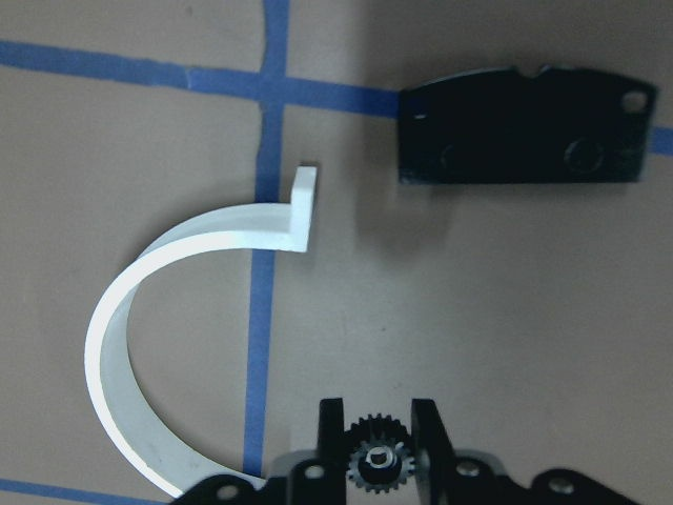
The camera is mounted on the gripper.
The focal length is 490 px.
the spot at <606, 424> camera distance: 23.7 cm.
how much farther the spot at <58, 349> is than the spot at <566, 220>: 4.1 cm.
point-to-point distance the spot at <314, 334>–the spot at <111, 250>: 9.7 cm.
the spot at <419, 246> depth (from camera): 20.5 cm.
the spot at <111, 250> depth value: 21.4 cm.
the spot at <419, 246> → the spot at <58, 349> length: 18.1 cm.
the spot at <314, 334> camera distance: 22.6 cm.
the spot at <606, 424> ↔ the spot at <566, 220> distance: 11.2 cm.
